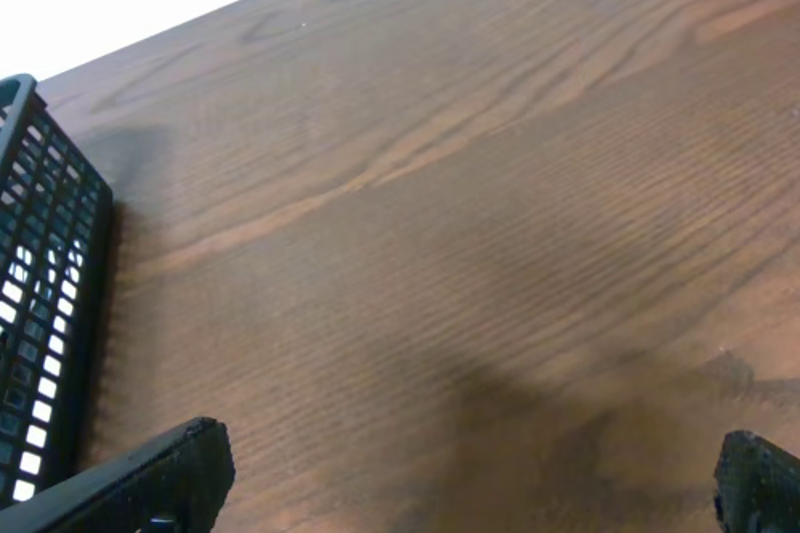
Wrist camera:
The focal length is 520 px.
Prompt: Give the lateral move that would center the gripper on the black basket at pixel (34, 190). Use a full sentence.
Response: The lateral move that lines the hand up with the black basket at pixel (34, 190) is 23.3 centimetres left.

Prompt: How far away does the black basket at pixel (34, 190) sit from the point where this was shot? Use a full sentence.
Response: The black basket at pixel (34, 190) sits 27.4 centimetres from the camera.

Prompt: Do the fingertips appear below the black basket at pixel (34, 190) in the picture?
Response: Yes.

